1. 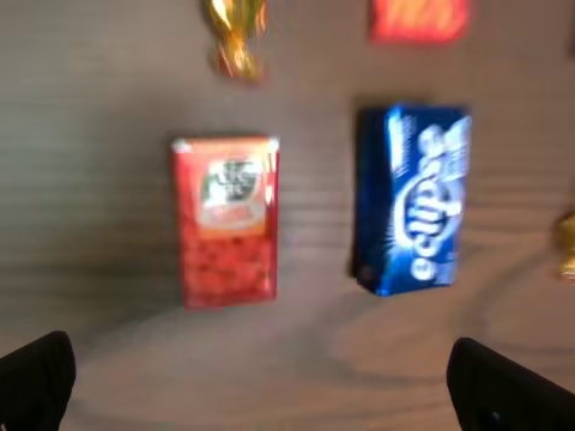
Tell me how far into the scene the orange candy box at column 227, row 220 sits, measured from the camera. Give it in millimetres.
150 mm
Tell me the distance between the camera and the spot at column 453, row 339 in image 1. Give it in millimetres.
226 mm
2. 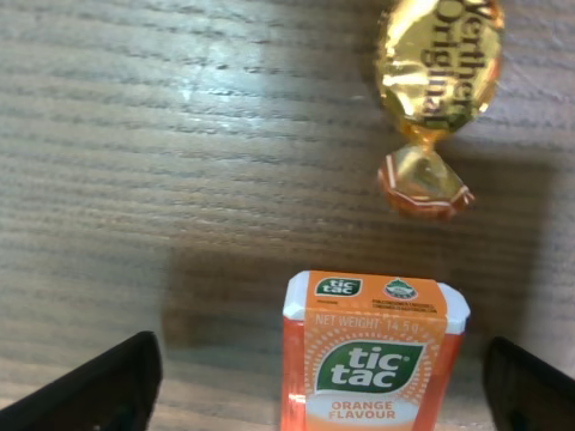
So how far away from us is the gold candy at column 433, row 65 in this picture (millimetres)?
66 mm
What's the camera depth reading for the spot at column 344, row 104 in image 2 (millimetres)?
76 mm
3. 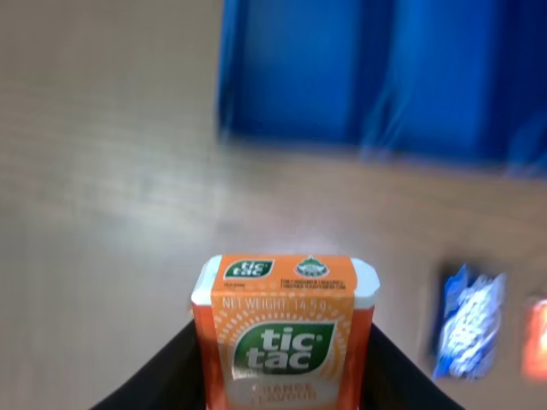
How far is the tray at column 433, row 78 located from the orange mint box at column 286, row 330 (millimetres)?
264 mm
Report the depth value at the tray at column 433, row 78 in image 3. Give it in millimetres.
276 mm
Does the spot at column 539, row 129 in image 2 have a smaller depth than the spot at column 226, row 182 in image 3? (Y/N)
Y
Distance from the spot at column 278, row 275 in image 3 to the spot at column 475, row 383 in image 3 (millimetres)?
309 mm
